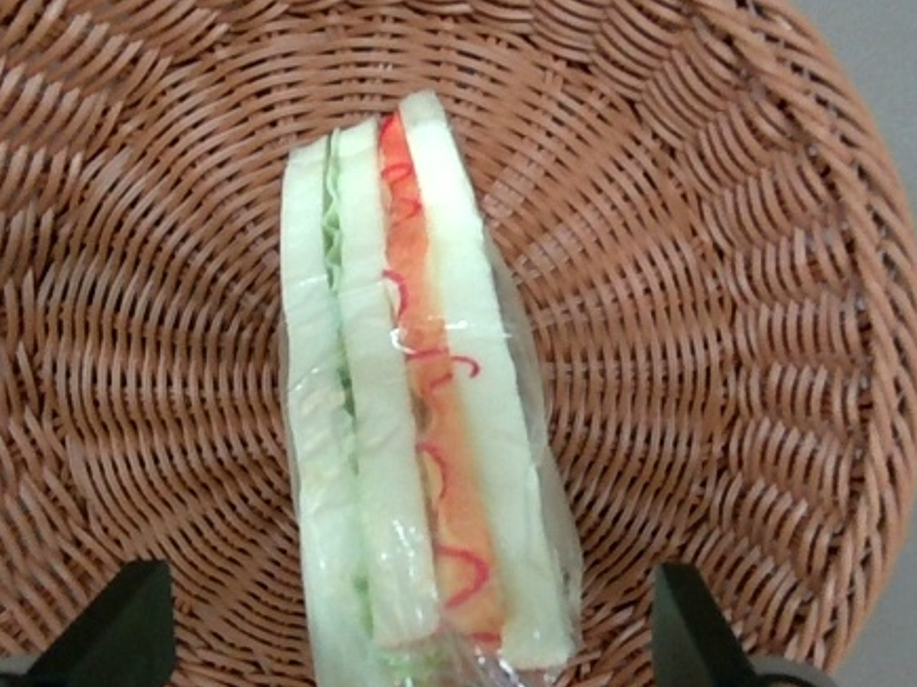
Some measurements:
In which direction and by how much should the end effector translate sideways to align with the sandwich at column 412, row 430 in cm?
I'd say 0.1 centimeters to the left.

Vertically, in the tool's frame, how far is it from the tool tip's line to the sandwich at column 412, row 430 in cm?
3.0 centimeters up relative to the gripper axis.

Could you estimate how far the sandwich at column 412, row 430 is from the camera in cm?
Roughly 16.0 centimeters from the viewpoint.

